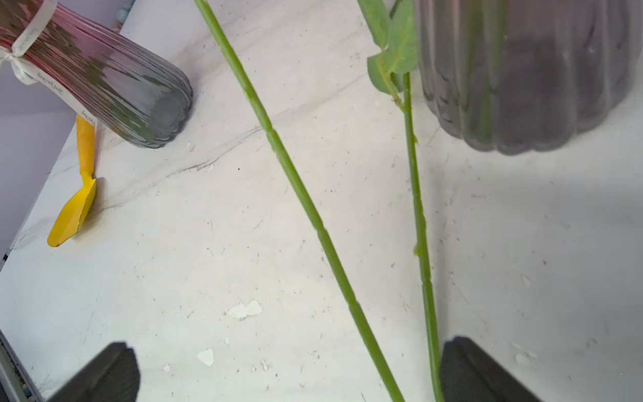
I need to know which is nearer the camera, point [429, 222] or point [71, 170].
A) point [71, 170]
B) point [429, 222]
B
how far between point [263, 213] and point [71, 170]
A) 84.2 centimeters
B) 40.6 centimeters
B
Give me the range from the camera to point [29, 295].
A) 5.0 centimeters
B) 44.5 centimeters
C) 21.4 centimeters
D) 10.3 centimeters
B
Pick the farther one: point [585, 118] or point [263, 213].
A) point [585, 118]
B) point [263, 213]
B
